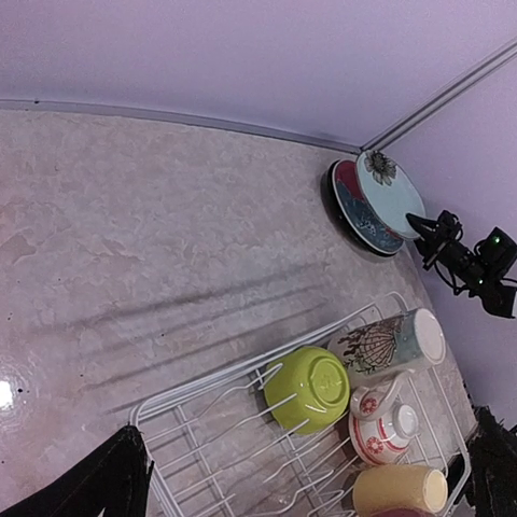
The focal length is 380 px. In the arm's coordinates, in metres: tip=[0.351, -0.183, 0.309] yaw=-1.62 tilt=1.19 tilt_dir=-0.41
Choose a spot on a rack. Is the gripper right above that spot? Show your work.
Rack: pixel (221, 452)
Where the gripper would land: (94, 457)
Error right in the picture ≈ 0.137 m
Error up in the picture ≈ 0.026 m
Picture right, in the arm's axes = (cos(yaw), sin(yaw)) = (cos(-1.62), sin(-1.62)) = (-0.049, -0.999)
Picture up, in the arm's axes = (-sin(yaw), cos(yaw)) = (0.999, -0.049)
Move = error right * picture right + error up * picture up = 0.137 * (-0.049, -0.999) + 0.026 * (0.999, -0.049) = (0.019, -0.138) m
Target = tip + move = (0.351, -0.183) + (0.019, -0.138) = (0.370, -0.321) m
Distance to move = sqrt(0.019^2 + (-0.138)^2) = 0.139 m
Lined up (within 0.02 m)? 0.139 >= 0.02, so no
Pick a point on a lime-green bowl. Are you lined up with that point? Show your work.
Lime-green bowl: pixel (312, 374)
Where the gripper would land: (94, 457)
Error right in the picture ≈ 0.206 m
Error up in the picture ≈ 0.114 m
Picture right, in the arm's axes = (cos(yaw), sin(yaw)) = (cos(-1.62), sin(-1.62)) = (-0.049, -0.999)
Picture up, in the arm's axes = (-sin(yaw), cos(yaw)) = (0.999, -0.049)
Move = error right * picture right + error up * picture up = 0.206 * (-0.049, -0.999) + 0.114 * (0.999, -0.049) = (0.104, -0.211) m
Target = tip + move = (0.351, -0.183) + (0.104, -0.211) = (0.455, -0.394) m
Distance to move = sqrt(0.104^2 + (-0.211)^2) = 0.235 m
Lined up (within 0.02 m)? 0.235 >= 0.02, so no
